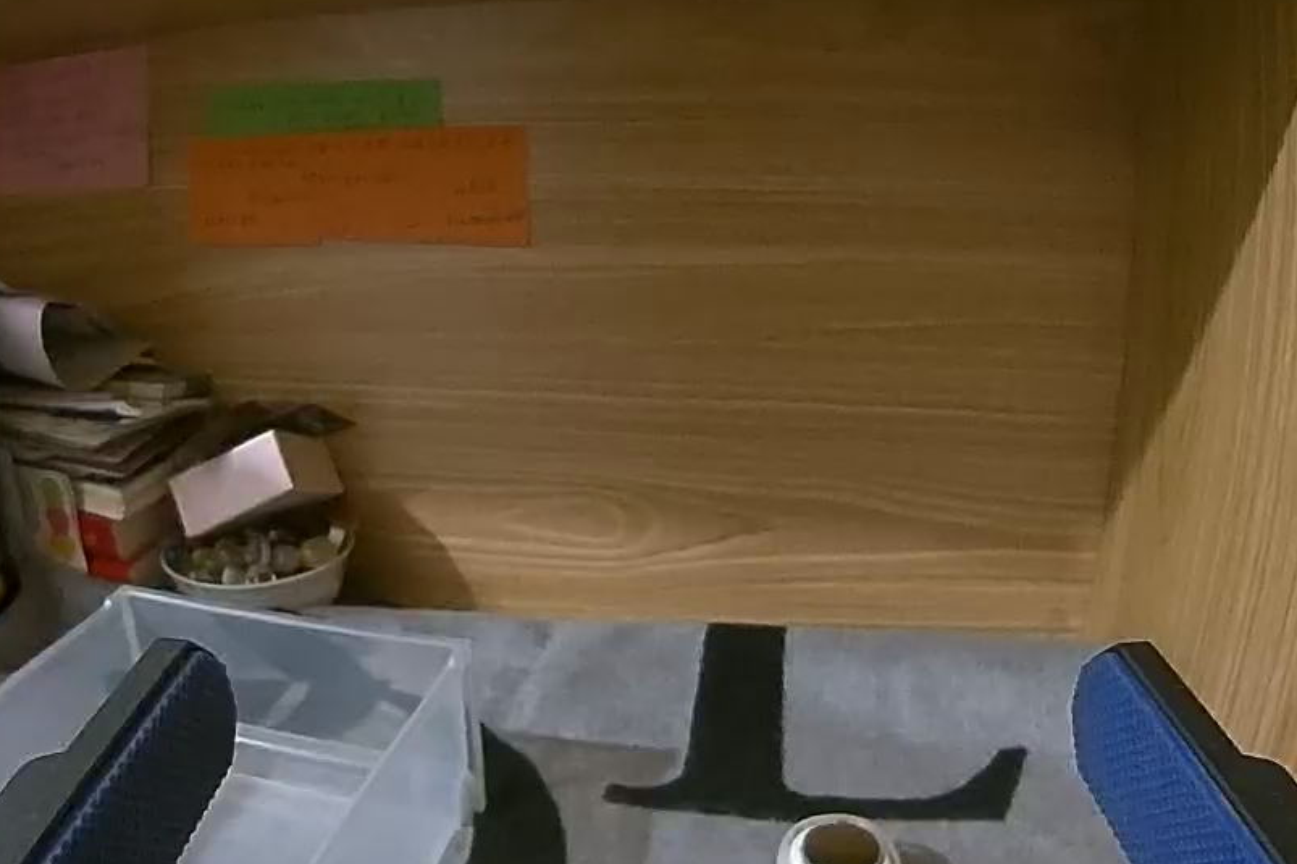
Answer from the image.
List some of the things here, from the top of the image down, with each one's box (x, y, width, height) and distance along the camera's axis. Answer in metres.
1. green sticky note: [205, 79, 239, 58]; 0.515 m
2. orange sticky note: [189, 126, 342, 119]; 0.517 m
3. small white box: [171, 430, 173, 108]; 0.488 m

